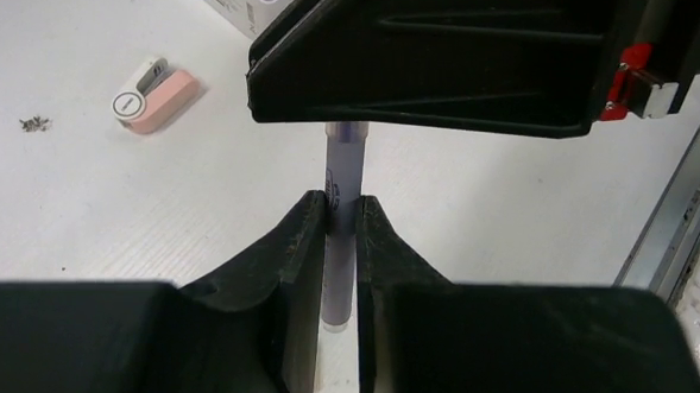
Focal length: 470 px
> A hand reaching in from which edge of the photo is more likely to knock the pink block at <159, 100>, right or left?
Left
> If you stood opposite the camera facing the lens, which side is the pink block at <159, 100> on, right or left?
Right
